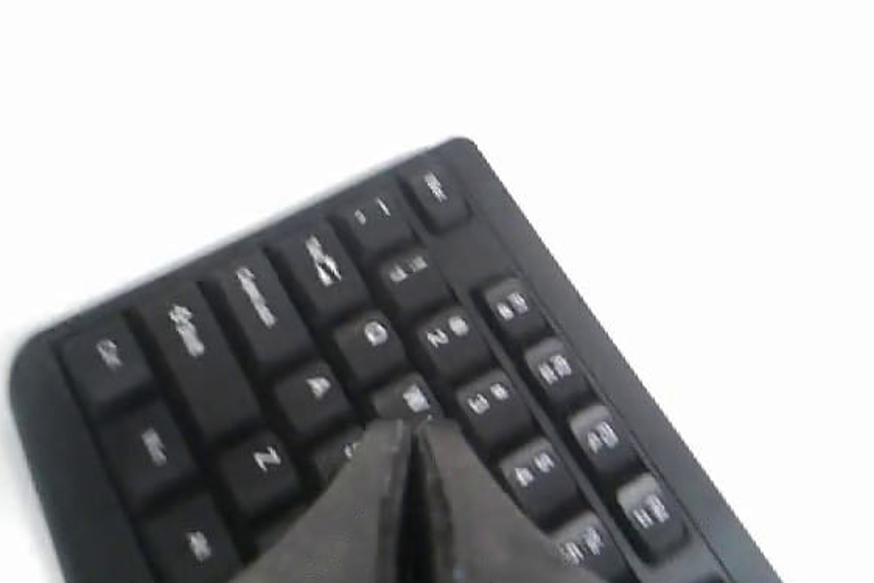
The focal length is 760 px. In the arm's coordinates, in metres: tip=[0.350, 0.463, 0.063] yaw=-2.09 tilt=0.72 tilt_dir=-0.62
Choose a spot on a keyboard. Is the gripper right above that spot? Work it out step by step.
Keyboard: at (190, 409)
Going straight down, the gripper lands at: (373, 545)
Gap right in the image ≈ -0.046 m
Gap up in the image ≈ 0.029 m
Image right, in the arm's axes = (cos(yaw), sin(yaw)) = (cos(-2.09), sin(-2.09)) = (-0.496, -0.868)
Image up, in the arm's axes = (-sin(yaw), cos(yaw)) = (0.868, -0.496)
Move = gap right × image right + gap up × image up = -0.046 × (-0.496, -0.868) + 0.029 × (0.868, -0.496) = (0.048, 0.026) m
New position = tip + move = (0.350, 0.463) + (0.048, 0.026) = (0.398, 0.489) m
Distance to move = √(0.048² + 0.026²) = 0.055 m
Lined up (within 0.02 m)? 0.055 ≥ 0.02, so no
